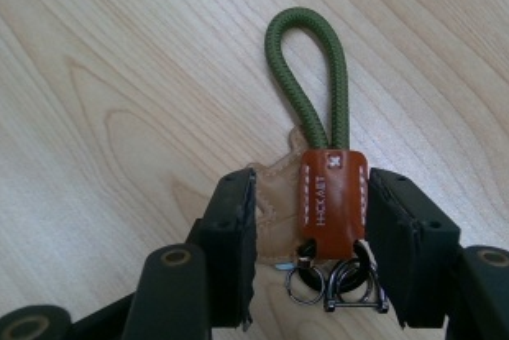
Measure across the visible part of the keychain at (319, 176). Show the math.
True span: about 12.3 cm
Opposite edges: (296, 9), (338, 305)
Span in the image = sqrt((338 - 296)^2 + (305 - 9)^2) = 299 px
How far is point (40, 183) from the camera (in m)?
0.151
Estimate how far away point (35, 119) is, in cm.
15.4
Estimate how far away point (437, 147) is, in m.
0.150
